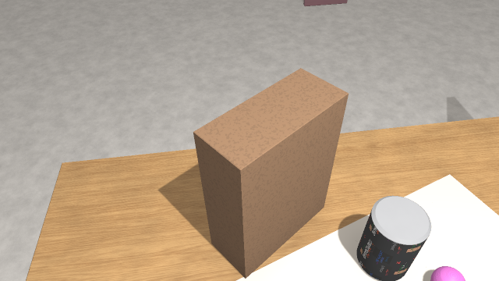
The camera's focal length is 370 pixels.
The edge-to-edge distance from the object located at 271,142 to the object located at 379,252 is 8.0 centimetres.
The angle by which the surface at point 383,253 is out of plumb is 0 deg.
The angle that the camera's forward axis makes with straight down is 46 deg.
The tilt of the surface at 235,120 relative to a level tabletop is 0 deg.
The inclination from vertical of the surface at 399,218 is 90 deg.
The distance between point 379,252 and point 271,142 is 22.6 centimetres.
